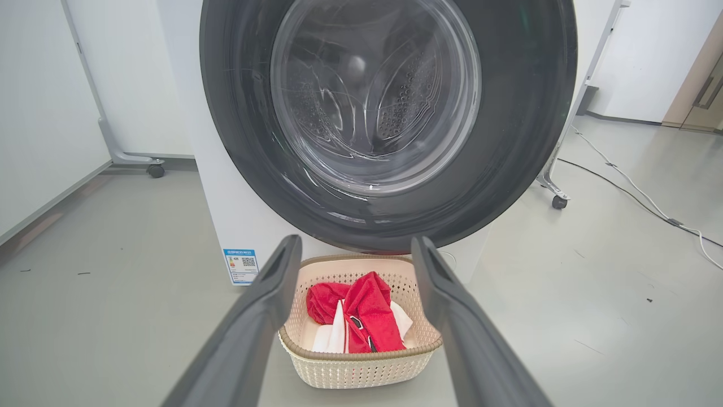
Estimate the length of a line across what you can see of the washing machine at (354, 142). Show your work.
Physical size ≈ 52.6 cm
Endpoints: (191, 142), (555, 142)
Size in pixels = 555 - 191 = 364 px
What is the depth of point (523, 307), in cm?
67.7
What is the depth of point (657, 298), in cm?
72.5
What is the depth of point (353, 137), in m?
0.492
